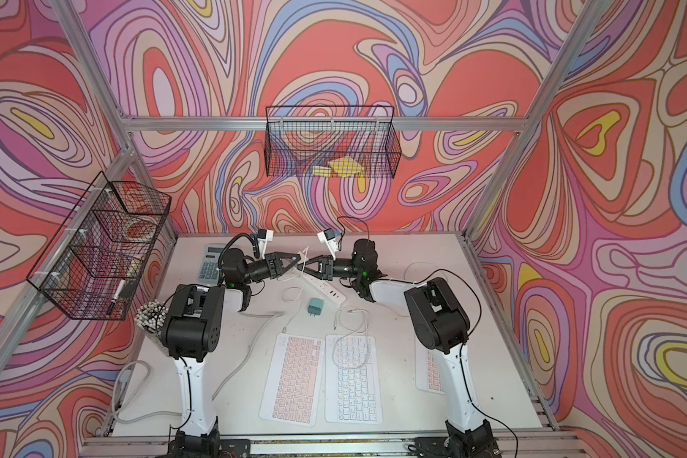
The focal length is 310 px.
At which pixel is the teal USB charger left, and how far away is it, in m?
(315, 306), 0.999 m
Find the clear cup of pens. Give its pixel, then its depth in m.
(151, 317), 0.786 m
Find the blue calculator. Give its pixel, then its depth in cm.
(212, 253), 114.4 cm
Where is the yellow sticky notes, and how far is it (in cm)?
(344, 166), 93.3 cm
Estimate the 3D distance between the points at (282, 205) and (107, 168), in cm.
55.7
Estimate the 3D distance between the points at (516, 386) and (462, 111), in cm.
81.3
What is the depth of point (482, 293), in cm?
107.5
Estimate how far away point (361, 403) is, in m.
0.831
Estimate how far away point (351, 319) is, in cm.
99.6
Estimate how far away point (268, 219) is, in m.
1.219
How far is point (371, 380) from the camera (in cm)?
86.9
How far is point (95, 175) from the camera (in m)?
0.779
